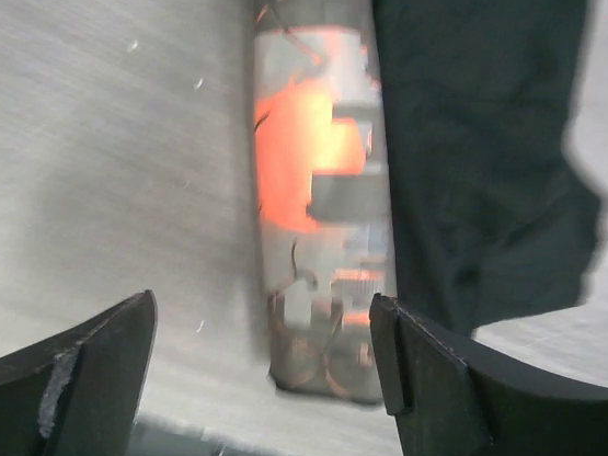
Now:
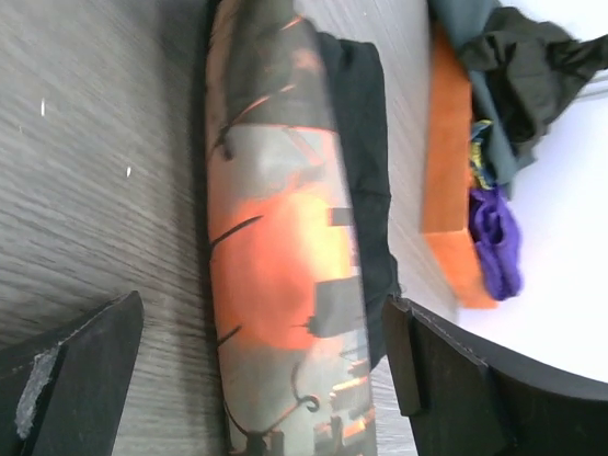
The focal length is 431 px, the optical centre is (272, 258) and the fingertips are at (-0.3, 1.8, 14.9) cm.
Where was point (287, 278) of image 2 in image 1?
[287, 166]
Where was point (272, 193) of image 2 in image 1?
[275, 92]
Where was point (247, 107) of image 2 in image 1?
[257, 19]
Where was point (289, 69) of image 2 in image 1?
out of view
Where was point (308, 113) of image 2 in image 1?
[311, 17]
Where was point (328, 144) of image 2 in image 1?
[333, 41]
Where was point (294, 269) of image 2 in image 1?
[293, 159]
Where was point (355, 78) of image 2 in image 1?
out of view
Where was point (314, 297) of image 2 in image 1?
[311, 187]
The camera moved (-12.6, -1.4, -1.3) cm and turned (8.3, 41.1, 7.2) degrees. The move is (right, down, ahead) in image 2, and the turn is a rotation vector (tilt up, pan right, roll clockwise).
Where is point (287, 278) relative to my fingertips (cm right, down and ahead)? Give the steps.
Match in image 1: (287, 166)
Lens distortion: small
Without the rotation = (287, 166) rotated by (-8.3, -41.1, -7.2) degrees = (-86, 238)
Disparity in x = -86 - 287 = -373 px
Pixels from centre = -86 - 272 = -358 px
Depth = (focal length * move right - pixels from centre * move ahead) / disparity = (431 * (-12.6) - (-358) * (-1.3)) / (-373) = (-5430.6 - 465.4) / (-373) = -5896 / (-373) = 15.8 cm
Right of the camera = (x - centre x) * depth / focal length = (287 - 272) * 15.8 / 431 = 0.5 cm
Down from the camera = (y - centre y) * depth / focal length = (278 - 258) * 15.8 / 431 = 0.7 cm
Offset = (right, down, depth) - fingertips = (0.5, 0.7, 15.8) - (-0.3, 1.8, 14.9) = (0.8, -1.1, 0.9) cm
Would closing now pinch that exact spot? maybe
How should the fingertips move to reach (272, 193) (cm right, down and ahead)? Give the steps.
Match in image 1: (275, 92)
Lens distortion: small
Without the rotation = (275, 92) rotated by (-8.3, -41.1, -7.2) degrees = (-115, 146)
Disparity in x = -115 - 272 = -387 px
Pixels from centre = -115 - 272 = -387 px
Depth = (focal length * move right - pixels from centre * move ahead) / disparity = (431 * (-12.6) - (-387) * (-1.3)) / (-387) = (-5430.6 - 503.1) / (-387) = -5933.7 / (-387) = 15.3 cm
Right of the camera = (x - centre x) * depth / focal length = (272 - 272) * 15.3 / 431 = 0.0 cm
Down from the camera = (y - centre y) * depth / focal length = (193 - 258) * 15.3 / 431 = -2.3 cm
Offset = (right, down, depth) - fingertips = (0.0, -2.3, 15.3) - (-0.3, 1.8, 14.9) = (0.3, -4.1, 0.4) cm
Would closing now pinch that exact spot? no
